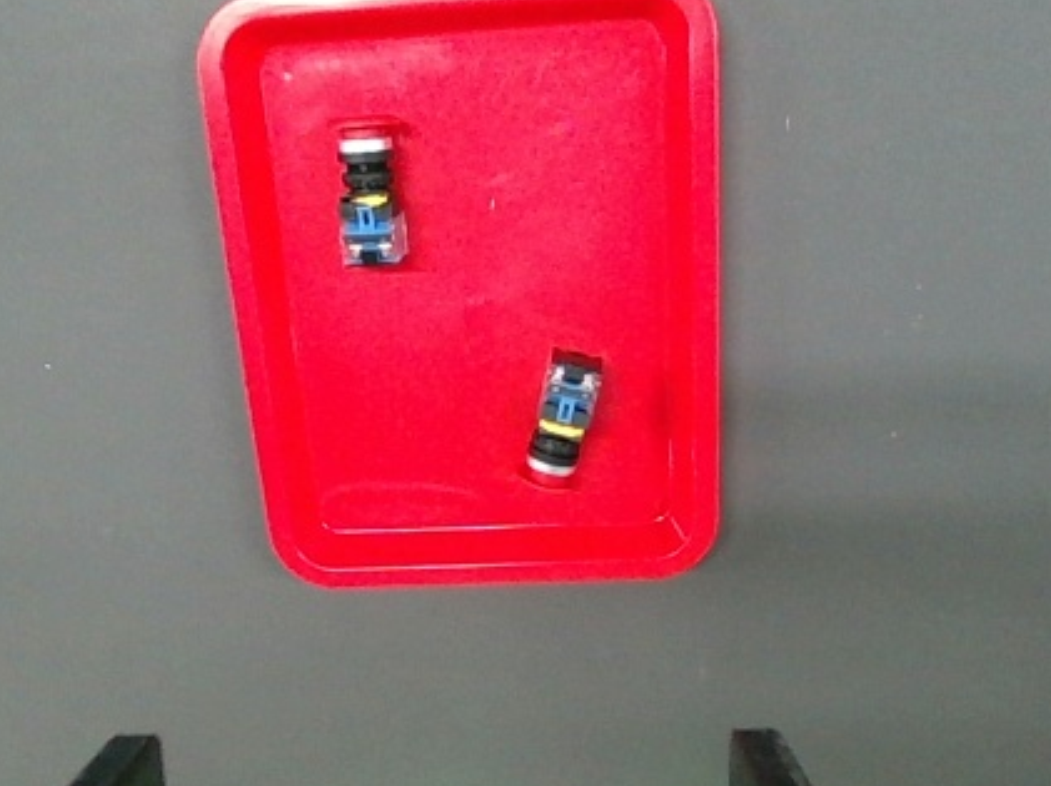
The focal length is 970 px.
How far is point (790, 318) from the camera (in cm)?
54.7
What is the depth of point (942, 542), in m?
0.584
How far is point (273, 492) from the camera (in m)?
0.582
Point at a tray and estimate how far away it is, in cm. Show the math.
Pixel: (545, 101)
Edges: (234, 291), (718, 267)
Size in the image = sqrt((718 - 234)**2 + (291 - 267)**2) = 485 px
Actual size ~ 26.7 cm
Depth = focal length * actual size / size in the image = 970 * 26.7 / 485 = 53.4 cm
